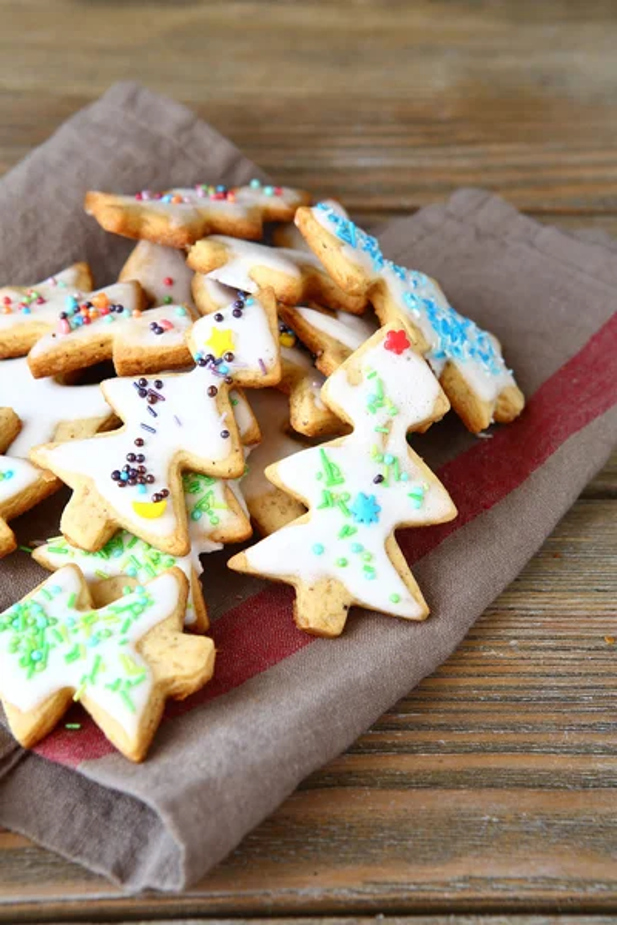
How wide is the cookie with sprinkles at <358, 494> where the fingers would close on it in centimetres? 4.5
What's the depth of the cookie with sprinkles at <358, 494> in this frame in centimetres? 35.9
